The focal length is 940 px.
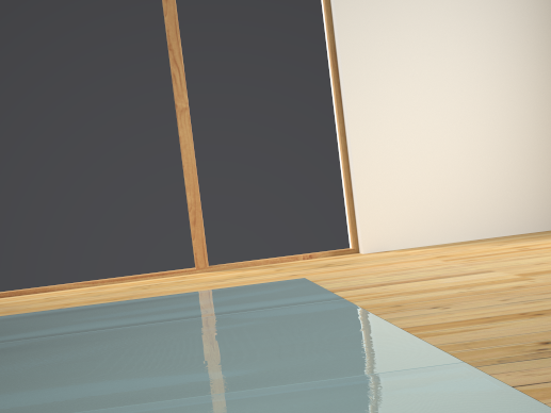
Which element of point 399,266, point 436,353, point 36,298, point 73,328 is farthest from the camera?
point 36,298

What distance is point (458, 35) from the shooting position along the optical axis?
5799mm

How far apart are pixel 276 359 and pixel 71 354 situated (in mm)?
794

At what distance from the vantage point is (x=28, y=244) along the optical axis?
5.67 m

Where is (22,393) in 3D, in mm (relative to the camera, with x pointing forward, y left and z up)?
(2264, 619, -458)

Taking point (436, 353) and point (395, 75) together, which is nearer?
point (436, 353)

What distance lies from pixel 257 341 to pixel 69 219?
326 centimetres

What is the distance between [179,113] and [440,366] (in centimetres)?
395

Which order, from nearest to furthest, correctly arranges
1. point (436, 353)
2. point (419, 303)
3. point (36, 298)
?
1. point (436, 353)
2. point (419, 303)
3. point (36, 298)

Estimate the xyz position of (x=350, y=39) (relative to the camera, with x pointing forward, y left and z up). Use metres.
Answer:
(5.73, -0.44, 0.99)

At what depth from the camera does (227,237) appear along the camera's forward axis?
5801 mm

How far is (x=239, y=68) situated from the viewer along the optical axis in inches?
229

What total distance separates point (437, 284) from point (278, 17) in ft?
8.93

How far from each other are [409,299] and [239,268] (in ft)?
8.45

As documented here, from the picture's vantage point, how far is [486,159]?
581 centimetres

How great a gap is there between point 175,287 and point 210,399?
2959mm

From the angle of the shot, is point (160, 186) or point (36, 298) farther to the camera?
point (160, 186)

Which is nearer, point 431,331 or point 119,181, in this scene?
point 431,331

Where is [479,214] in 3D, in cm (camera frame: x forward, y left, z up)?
(581, -123, -5)

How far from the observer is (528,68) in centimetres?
585

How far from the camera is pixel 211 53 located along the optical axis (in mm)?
5796

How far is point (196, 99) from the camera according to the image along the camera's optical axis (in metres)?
5.78

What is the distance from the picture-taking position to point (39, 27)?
5.69m
